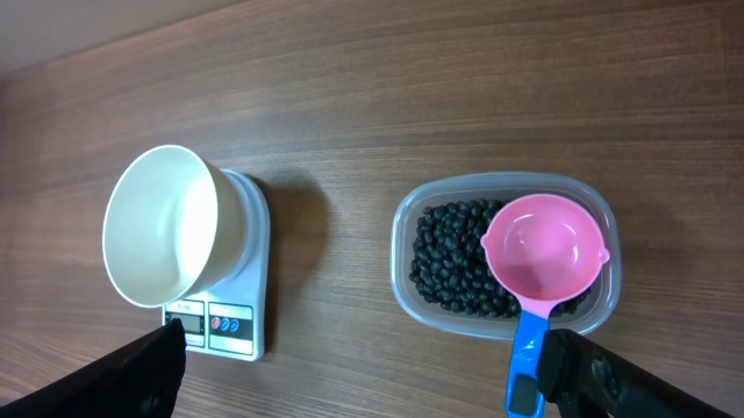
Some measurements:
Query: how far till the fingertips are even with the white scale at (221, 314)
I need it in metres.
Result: It's 0.271 m.
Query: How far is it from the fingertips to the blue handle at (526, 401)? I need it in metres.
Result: 0.211 m.
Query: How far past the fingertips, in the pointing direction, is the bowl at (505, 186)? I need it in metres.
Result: Around 0.197 m to go.
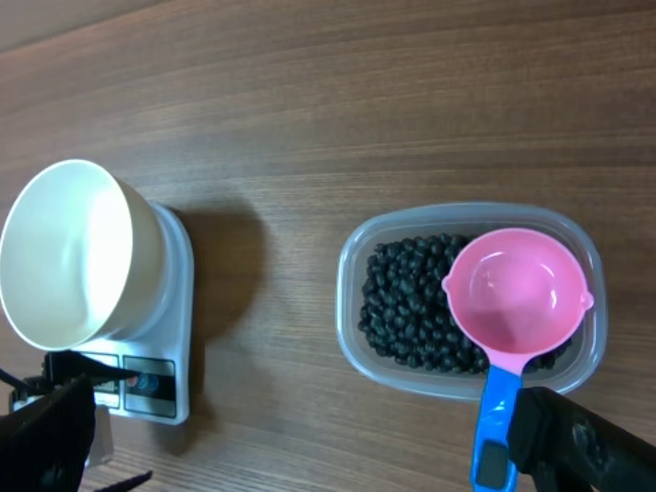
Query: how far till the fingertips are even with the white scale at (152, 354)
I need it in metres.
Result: It's 0.271 m.
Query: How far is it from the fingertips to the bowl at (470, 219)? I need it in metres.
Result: 0.225 m.
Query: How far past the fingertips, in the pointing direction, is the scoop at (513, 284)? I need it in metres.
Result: Around 0.172 m to go.
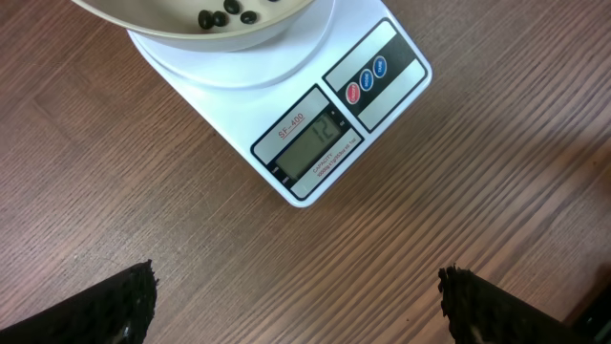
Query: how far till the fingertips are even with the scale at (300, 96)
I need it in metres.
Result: It's 0.150 m.
